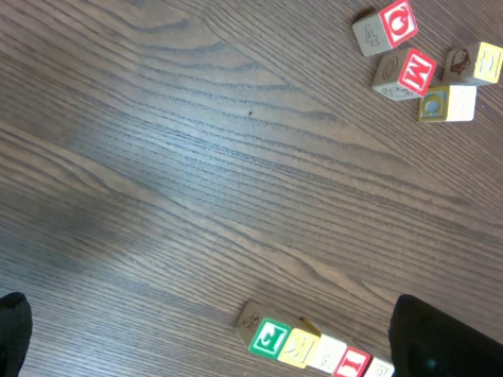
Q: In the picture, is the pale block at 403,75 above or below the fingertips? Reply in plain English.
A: In the picture, the pale block at 403,75 is above the fingertips.
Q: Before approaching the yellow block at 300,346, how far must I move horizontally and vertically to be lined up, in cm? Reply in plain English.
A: Aiming the tool tip at the yellow block at 300,346 without moving forward requires 7.8 cm right and 16.5 cm down.
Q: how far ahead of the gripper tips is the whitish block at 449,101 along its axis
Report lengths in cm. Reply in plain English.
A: The approach depth from the fingertips to the whitish block at 449,101 is about 22.5 cm.
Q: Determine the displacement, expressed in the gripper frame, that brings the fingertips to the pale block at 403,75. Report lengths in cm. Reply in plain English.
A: From the current fingertip position, the pale block at 403,75 is reached by moving 15.8 cm right, 3.5 cm up and 21.6 cm forward.
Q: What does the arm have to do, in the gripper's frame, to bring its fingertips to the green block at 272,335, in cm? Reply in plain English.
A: To land the fingertips on the green block at 272,335, translate the gripper 5.2 cm right, 14.9 cm down and 12.4 cm forward.
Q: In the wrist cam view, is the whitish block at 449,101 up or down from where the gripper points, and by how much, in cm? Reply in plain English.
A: Seen from the wrist camera, the whitish block at 449,101 sits off the gripper axis vertically, at 1.4 cm up.
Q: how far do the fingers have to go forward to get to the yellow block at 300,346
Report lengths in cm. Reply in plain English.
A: The along-axis distance from the fingertips to the yellow block at 300,346 works out to 12.6 cm.
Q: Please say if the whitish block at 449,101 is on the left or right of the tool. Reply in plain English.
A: In this image, the whitish block at 449,101 sits on the gripper's right.
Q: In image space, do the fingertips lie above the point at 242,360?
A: Yes.
